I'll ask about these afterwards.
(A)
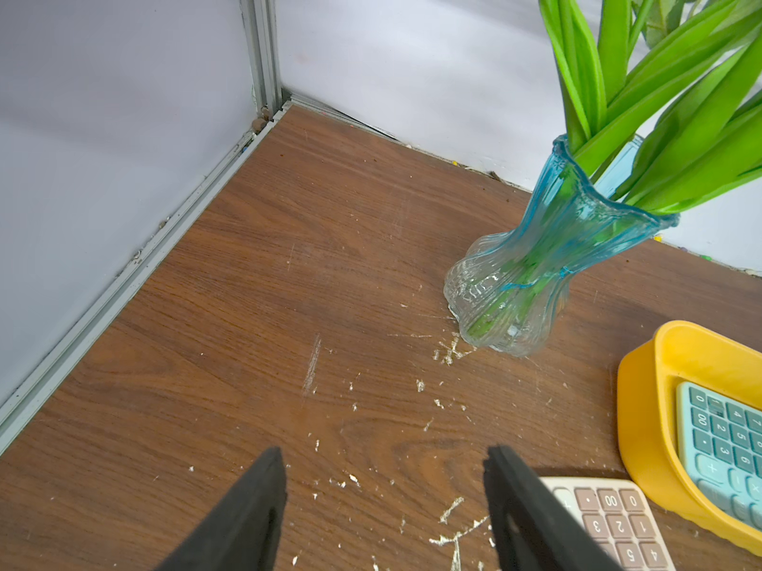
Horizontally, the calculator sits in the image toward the right.
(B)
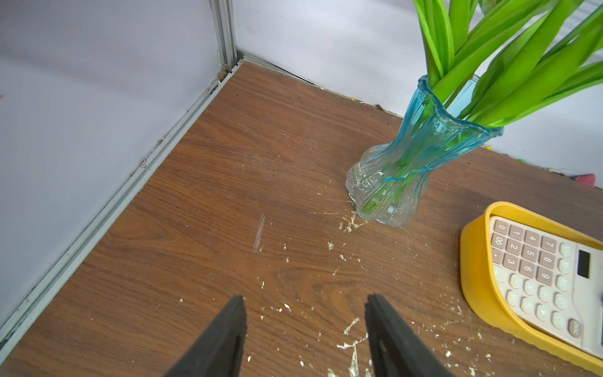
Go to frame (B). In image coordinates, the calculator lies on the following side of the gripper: right.
